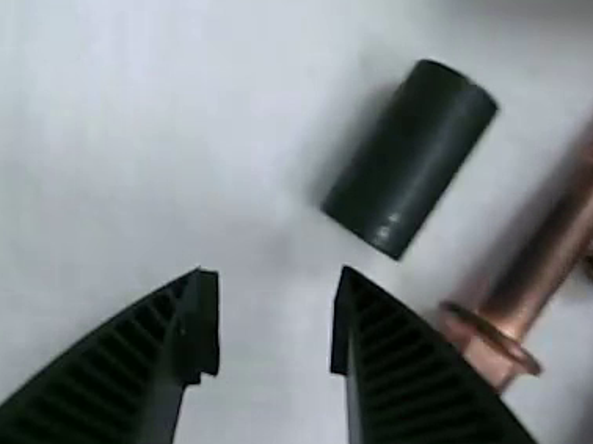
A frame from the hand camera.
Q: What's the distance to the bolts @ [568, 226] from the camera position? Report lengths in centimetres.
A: approx. 13.6 centimetres
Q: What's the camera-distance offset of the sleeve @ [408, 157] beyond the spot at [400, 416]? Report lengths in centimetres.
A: approx. 3.5 centimetres
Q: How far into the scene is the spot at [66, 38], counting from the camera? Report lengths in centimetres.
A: approx. 14.6 centimetres
